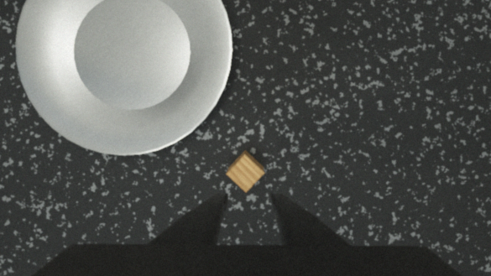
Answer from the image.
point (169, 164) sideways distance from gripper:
9.7 cm to the left
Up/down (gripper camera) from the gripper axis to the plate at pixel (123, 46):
up
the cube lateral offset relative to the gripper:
0.5 cm to the left
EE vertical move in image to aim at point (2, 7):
up
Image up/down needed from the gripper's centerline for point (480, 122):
up
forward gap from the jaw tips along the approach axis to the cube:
9.0 cm
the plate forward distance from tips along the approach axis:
12.3 cm
